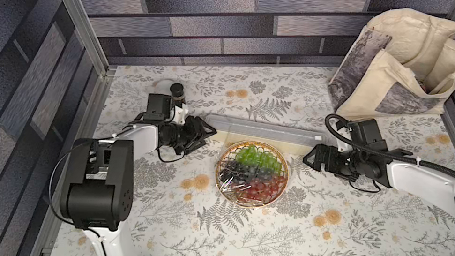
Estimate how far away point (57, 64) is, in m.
0.99
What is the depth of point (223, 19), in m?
1.13
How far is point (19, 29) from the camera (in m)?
0.83
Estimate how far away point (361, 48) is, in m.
0.97
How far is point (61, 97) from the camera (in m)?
1.01
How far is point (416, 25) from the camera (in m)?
1.00
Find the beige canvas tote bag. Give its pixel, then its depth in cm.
(404, 62), 109.1 cm
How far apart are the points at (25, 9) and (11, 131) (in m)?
0.30
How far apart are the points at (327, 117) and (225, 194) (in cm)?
33.7
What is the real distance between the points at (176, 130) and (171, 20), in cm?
42.7
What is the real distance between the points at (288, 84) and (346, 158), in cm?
43.8
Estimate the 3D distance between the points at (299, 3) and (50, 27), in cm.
74.1
